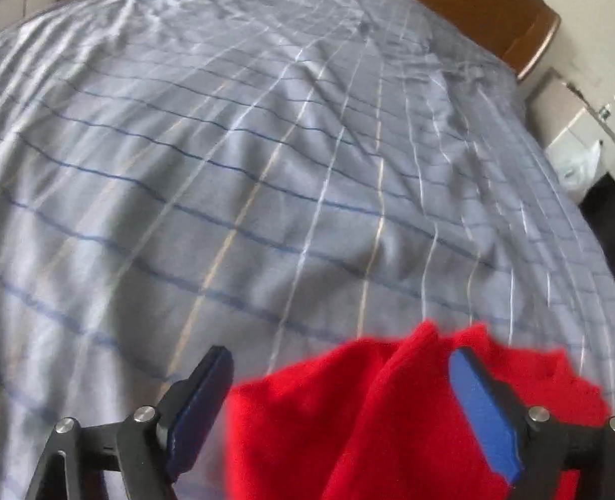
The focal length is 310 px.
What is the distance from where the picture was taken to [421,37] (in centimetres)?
77.3

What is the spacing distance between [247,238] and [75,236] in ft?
0.37

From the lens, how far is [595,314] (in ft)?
0.90

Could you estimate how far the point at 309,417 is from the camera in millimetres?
128

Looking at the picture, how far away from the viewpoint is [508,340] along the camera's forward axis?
0.21 metres

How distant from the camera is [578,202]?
3.630 ft

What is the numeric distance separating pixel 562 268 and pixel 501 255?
0.562 feet

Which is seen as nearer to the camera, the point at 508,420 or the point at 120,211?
the point at 508,420

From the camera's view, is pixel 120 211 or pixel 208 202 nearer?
pixel 120 211

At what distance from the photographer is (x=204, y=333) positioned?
0.15 meters

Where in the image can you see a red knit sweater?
[353, 445]

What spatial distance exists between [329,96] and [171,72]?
0.639 feet

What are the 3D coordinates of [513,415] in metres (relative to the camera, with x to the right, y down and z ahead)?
(0.053, 0.043, 0.060)

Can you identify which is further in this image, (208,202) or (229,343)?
(208,202)

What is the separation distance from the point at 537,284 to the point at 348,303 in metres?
0.24

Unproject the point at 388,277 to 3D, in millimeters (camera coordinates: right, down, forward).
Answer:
(56, 18, 207)

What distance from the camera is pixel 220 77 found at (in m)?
0.30

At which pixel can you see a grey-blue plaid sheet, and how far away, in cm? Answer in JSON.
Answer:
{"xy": [241, 159], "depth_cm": 23.2}

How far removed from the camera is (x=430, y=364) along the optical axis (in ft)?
0.55
